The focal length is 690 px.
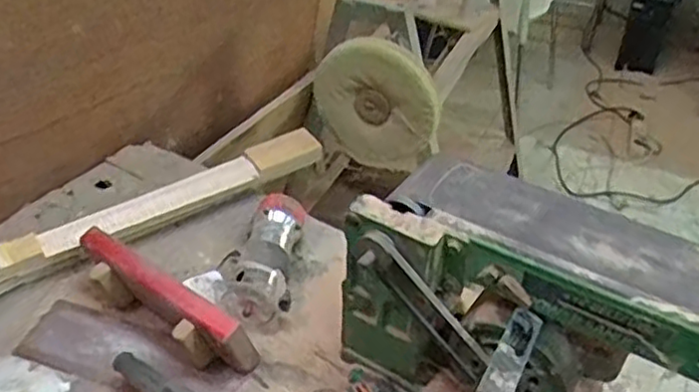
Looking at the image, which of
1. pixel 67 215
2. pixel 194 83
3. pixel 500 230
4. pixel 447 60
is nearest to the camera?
pixel 500 230

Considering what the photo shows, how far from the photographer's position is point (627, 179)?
232.0cm

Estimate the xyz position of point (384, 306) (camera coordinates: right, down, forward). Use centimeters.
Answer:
(4.1, 12.9, 79.9)

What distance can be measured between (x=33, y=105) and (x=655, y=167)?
2.036 m

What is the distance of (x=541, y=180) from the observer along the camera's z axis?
2423 millimetres

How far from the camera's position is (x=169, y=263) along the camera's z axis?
104.5 cm

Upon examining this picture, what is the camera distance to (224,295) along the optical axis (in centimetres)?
91.2

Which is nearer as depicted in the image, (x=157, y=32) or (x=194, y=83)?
(x=157, y=32)

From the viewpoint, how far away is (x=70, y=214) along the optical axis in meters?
1.125

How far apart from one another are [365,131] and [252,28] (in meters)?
0.337

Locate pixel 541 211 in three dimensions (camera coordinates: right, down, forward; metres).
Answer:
(0.196, 0.016, 0.703)

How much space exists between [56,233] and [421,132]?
68.0cm

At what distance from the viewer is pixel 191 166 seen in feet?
4.031

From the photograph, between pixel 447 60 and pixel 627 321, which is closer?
pixel 627 321

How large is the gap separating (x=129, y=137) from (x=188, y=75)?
0.181 metres

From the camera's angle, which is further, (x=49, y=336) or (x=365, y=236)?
(x=49, y=336)

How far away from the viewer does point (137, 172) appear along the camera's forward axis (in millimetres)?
1213

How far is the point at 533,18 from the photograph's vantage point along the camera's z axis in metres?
2.488

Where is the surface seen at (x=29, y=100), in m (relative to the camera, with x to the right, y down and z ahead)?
(-0.473, -0.141, 1.014)

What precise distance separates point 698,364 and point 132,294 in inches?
27.44

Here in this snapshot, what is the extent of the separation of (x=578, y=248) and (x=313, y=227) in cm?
49.1

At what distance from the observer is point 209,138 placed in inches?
59.64

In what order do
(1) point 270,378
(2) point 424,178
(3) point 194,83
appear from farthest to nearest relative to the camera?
1. (3) point 194,83
2. (1) point 270,378
3. (2) point 424,178
